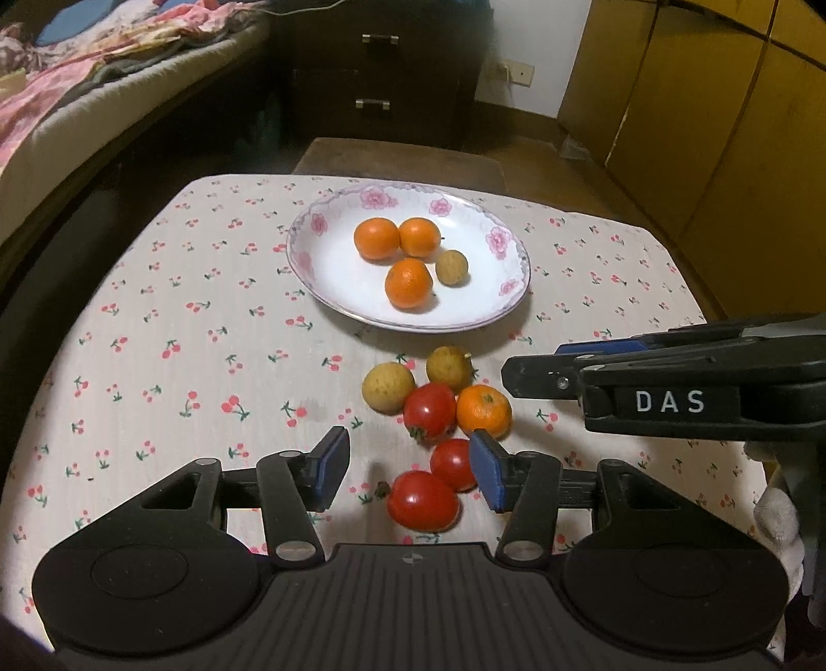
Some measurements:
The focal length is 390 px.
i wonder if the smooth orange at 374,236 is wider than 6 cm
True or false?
false
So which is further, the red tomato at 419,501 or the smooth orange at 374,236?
the smooth orange
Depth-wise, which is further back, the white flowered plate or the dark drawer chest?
the dark drawer chest
